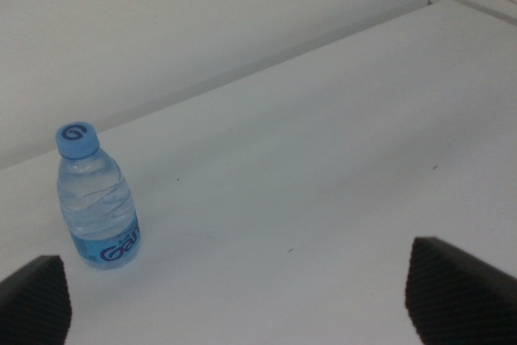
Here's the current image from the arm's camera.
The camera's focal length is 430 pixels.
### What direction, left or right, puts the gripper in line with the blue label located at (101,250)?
From what I can see, left.

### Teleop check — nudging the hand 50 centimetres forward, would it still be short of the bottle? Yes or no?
No.

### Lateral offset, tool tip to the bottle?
It comes to 11.2 centimetres to the left.

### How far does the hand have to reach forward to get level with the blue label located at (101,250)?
Approx. 27.0 centimetres.

